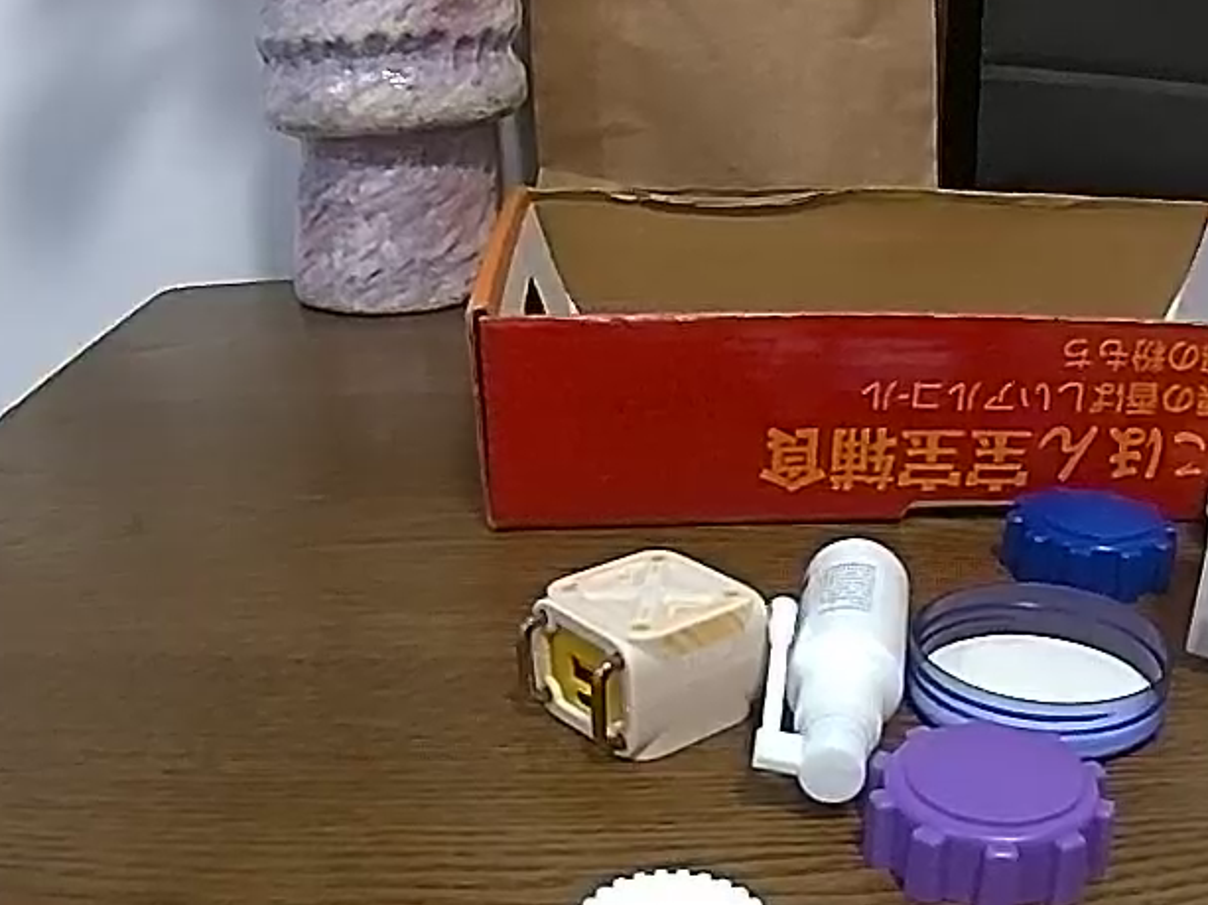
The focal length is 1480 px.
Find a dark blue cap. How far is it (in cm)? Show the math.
Location: (1086, 545)
Edges: (1003, 525), (1173, 558)
Size in pixels = √((1173 − 1003)² + (558 − 525)²) = 173 px
Real size ≈ 5.3 cm
Depth = focal length × real size ÷ size in pixels = 1480 × 5.3 ÷ 173 = 45.3 cm
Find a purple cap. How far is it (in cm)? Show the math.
Location: (988, 817)
Edges: (869, 794), (1108, 847)
Size in pixels = √((1108 − 869)² + (847 − 794)²) = 245 px
Real size ≈ 5.3 cm
Depth = focal length × real size ÷ size in pixels = 1480 × 5.3 ÷ 245 = 32.0 cm
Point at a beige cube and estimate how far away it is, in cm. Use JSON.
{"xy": [643, 653], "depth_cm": 33.6}
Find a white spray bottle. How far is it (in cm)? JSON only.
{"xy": [844, 639], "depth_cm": 35.0}
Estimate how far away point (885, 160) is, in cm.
70.8
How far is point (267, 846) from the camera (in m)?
0.32
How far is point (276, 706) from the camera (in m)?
0.37
